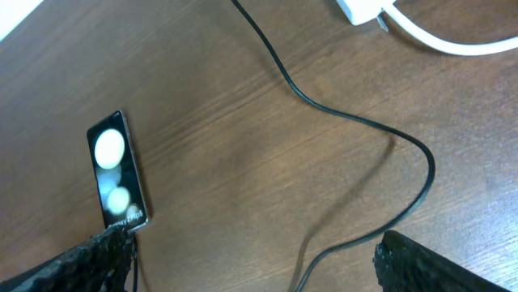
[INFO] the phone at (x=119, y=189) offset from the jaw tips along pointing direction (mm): 218
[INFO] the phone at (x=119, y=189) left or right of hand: left
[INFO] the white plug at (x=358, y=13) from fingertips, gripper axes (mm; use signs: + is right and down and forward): (+100, -83, +218)
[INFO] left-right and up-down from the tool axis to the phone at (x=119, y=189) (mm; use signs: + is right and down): (-184, +126)
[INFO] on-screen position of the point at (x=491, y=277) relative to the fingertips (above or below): below
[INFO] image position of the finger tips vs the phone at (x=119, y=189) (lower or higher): lower
